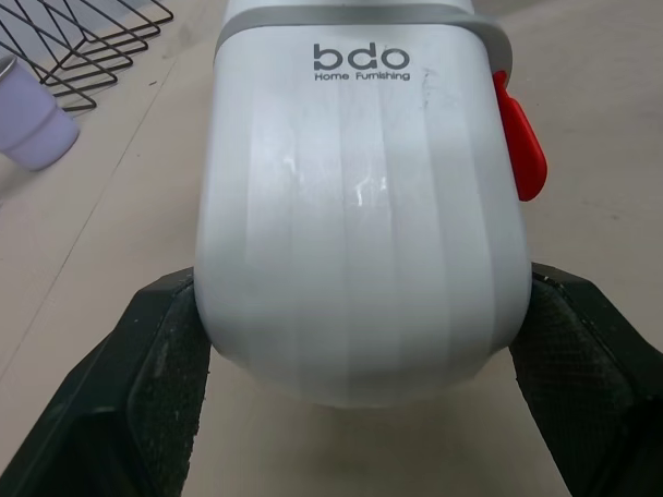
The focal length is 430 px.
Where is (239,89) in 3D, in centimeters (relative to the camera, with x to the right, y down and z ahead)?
(-1.9, -3.2, 8.7)

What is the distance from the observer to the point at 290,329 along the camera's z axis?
7.1 centimetres

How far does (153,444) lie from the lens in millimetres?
62

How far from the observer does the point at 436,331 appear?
2.76 inches

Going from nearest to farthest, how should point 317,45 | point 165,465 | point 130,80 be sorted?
point 165,465 < point 317,45 < point 130,80

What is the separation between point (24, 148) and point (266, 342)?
1.238 feet

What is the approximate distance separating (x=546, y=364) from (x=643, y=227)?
83 millimetres

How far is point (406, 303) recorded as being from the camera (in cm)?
7.0

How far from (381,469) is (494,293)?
0.217ft

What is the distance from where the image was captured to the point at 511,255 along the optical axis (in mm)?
74

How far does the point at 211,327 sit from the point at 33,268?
279mm

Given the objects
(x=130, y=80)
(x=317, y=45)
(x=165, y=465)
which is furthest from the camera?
(x=130, y=80)

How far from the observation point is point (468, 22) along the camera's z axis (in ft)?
0.301

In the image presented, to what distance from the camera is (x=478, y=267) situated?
0.072m

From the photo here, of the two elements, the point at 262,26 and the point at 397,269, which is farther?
the point at 262,26

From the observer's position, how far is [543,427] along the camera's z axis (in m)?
0.078

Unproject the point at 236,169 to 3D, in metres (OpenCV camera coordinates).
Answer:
(-0.018, -0.015, 0.079)

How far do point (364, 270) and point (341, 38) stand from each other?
51 millimetres

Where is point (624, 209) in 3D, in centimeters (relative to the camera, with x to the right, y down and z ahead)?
(9.4, -1.2, 13.5)

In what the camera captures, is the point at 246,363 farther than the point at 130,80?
No

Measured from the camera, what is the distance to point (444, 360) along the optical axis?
7.2 cm

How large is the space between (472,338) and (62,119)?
0.415 m

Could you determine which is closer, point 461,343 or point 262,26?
point 461,343
